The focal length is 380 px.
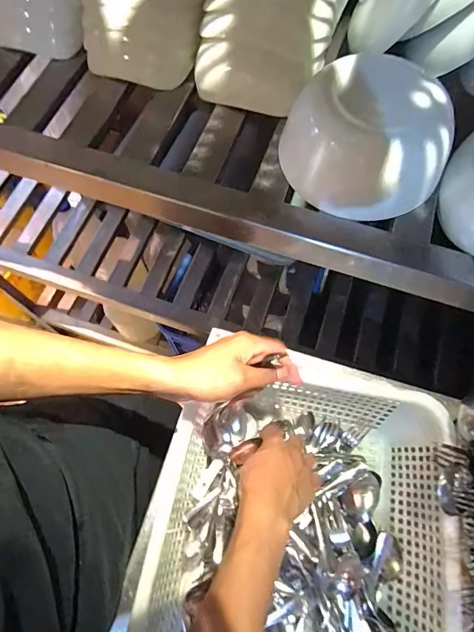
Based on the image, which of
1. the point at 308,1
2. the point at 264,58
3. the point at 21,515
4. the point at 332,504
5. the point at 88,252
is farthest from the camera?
the point at 88,252

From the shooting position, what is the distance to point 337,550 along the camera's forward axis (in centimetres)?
49.9

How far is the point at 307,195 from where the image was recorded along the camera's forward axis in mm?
426

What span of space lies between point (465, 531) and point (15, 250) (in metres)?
0.990

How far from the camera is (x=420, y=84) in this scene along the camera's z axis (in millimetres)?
377

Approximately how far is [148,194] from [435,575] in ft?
1.803

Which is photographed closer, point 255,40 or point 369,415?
point 255,40

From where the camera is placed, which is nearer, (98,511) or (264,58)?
(98,511)

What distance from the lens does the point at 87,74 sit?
51.7cm

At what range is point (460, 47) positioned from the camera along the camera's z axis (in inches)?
17.45

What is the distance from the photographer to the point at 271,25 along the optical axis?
1.369 ft

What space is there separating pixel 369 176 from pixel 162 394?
303 millimetres

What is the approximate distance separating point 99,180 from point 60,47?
0.803 feet

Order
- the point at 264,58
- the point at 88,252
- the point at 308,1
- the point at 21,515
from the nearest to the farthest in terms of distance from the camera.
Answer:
1. the point at 21,515
2. the point at 308,1
3. the point at 264,58
4. the point at 88,252

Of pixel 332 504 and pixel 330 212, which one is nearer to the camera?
pixel 330 212

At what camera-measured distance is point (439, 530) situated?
45.6 centimetres

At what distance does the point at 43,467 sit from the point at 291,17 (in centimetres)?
52.2

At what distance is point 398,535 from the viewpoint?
52.0 cm

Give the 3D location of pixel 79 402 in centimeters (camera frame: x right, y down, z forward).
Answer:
(-22.8, 12.5, 55.5)

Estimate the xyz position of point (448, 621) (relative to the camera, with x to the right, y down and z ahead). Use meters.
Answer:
(0.227, 0.328, 0.411)

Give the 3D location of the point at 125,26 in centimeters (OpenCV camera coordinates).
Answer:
(-13.3, -34.5, 45.6)

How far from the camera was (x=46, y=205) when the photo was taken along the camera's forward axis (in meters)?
0.932

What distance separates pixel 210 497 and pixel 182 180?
416 millimetres
